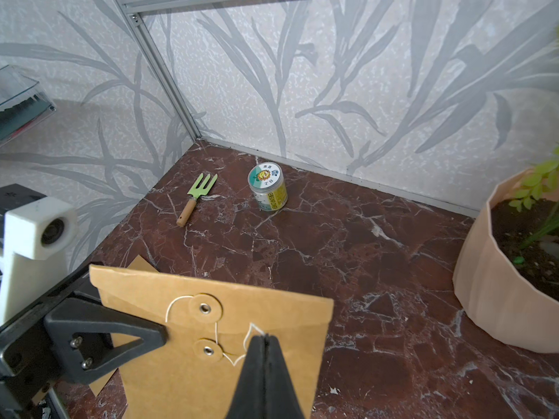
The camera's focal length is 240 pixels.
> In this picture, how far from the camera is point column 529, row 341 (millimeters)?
roughly 327 mm
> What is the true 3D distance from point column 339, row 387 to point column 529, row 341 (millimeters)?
roughly 256 mm
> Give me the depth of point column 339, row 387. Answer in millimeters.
roughly 385 mm
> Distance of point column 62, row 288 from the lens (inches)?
roughly 7.3 in
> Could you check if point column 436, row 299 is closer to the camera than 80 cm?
yes
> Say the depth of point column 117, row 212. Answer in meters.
roughly 0.743 m
